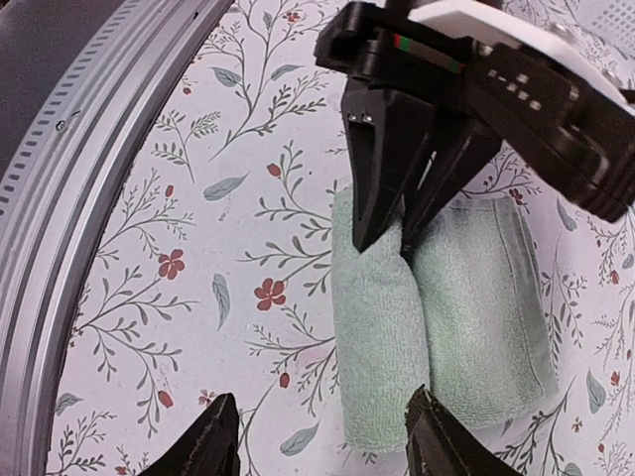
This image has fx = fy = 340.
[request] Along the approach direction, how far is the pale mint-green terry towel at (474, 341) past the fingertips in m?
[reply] about 0.046 metres
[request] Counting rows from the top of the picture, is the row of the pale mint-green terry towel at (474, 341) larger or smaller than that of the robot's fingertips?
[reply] smaller
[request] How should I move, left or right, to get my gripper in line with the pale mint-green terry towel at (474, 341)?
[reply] right
